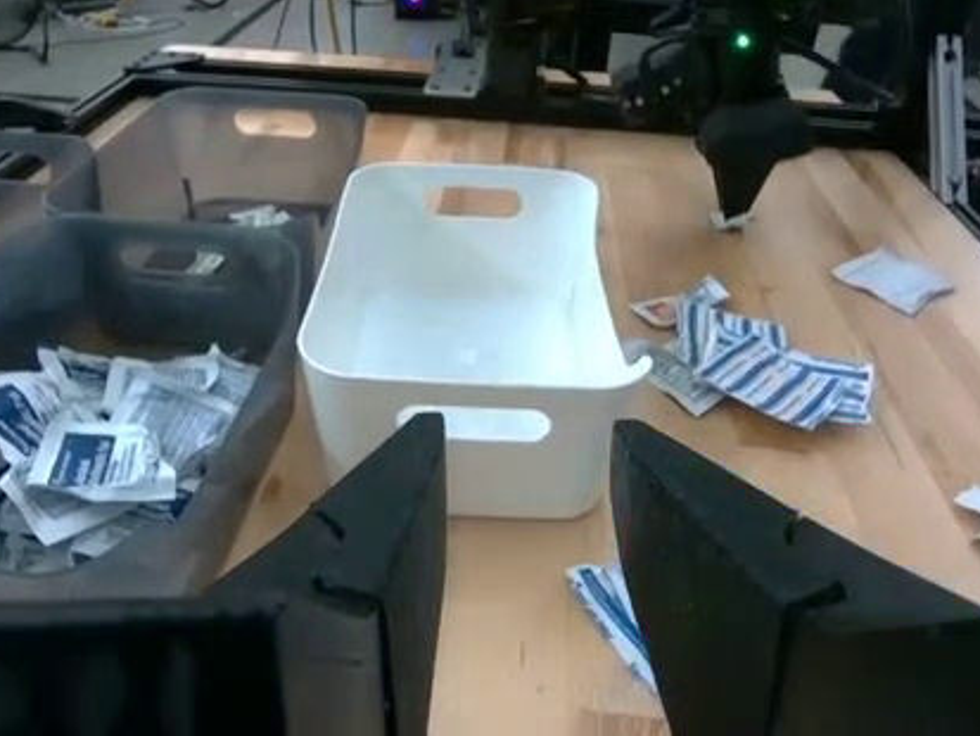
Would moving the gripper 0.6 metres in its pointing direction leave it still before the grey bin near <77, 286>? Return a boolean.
False
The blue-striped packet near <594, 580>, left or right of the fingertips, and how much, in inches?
Right by 1.5 inches
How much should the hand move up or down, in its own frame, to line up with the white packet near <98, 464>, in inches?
Down by 3.5 inches
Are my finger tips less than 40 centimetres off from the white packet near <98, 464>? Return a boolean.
True
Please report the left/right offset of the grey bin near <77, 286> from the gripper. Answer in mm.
Left by 203 millimetres
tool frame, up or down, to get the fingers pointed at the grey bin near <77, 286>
Down
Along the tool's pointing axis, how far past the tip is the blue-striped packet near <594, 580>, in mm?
Approximately 138 millimetres
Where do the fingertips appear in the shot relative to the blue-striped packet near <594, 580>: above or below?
Above
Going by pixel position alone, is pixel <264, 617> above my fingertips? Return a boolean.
False
